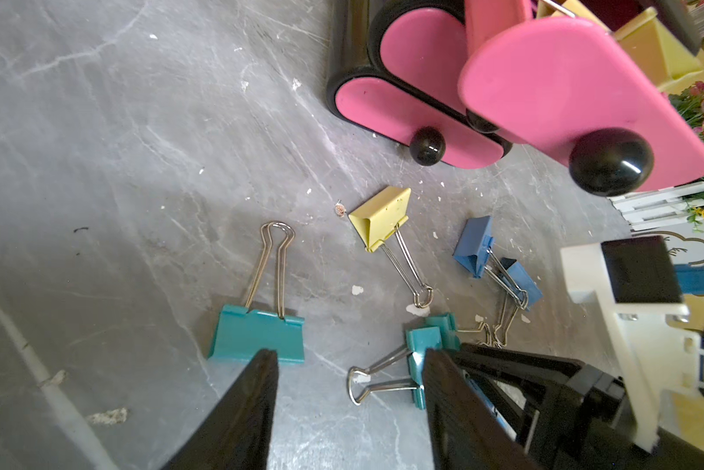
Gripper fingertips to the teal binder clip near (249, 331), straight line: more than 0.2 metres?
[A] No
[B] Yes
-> A
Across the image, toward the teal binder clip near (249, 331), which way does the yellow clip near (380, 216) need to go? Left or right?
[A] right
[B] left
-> B
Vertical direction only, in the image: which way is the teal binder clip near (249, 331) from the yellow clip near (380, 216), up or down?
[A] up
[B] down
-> B
